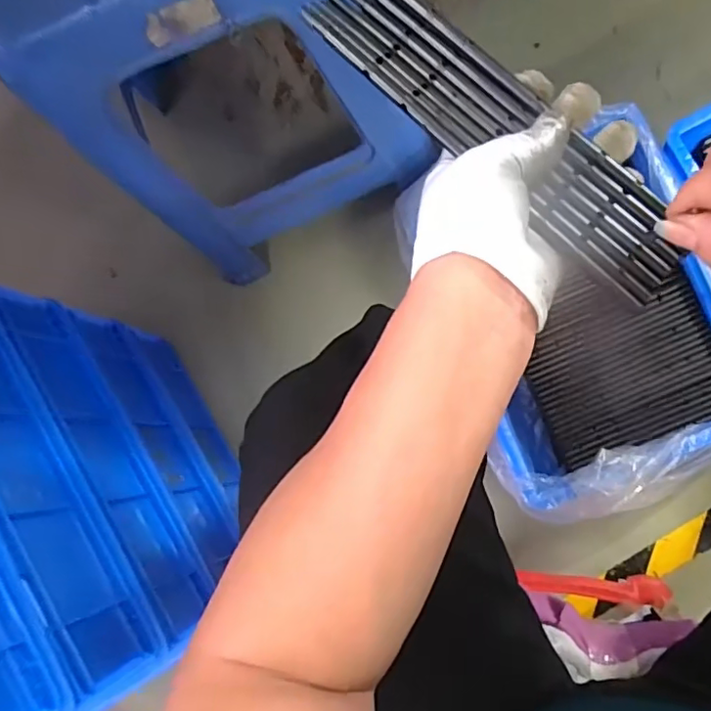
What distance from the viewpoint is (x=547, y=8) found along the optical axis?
802mm

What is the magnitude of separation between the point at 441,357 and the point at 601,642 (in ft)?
1.262

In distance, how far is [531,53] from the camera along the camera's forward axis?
32.06 inches

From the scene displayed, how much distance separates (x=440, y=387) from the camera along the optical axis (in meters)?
0.245

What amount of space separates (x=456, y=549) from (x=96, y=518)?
333 mm

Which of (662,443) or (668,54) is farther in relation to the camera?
(668,54)

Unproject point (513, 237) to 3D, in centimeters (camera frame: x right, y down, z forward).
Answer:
(7.4, -5.3, 25.5)

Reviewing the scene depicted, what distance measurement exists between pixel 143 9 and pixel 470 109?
0.975 ft

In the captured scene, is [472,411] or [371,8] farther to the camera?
[371,8]

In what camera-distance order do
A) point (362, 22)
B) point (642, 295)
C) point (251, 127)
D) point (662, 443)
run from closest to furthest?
1. point (642, 295)
2. point (362, 22)
3. point (662, 443)
4. point (251, 127)

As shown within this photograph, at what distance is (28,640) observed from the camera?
17.05 inches

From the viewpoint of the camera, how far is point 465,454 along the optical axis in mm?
256

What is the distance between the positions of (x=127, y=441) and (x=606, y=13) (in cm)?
82.8

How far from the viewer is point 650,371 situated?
639mm

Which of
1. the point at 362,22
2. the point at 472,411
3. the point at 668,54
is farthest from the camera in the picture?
the point at 668,54

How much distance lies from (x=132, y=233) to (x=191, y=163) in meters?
0.156

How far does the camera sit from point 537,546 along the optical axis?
0.751 meters

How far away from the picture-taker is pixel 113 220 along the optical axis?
2.925 ft

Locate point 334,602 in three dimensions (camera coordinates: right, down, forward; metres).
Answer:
(-0.006, 0.108, 0.252)

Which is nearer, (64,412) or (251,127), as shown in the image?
(64,412)

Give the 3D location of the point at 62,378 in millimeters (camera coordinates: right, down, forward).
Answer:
(-270, 26, 627)

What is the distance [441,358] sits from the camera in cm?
24.3

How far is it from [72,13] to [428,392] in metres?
0.403
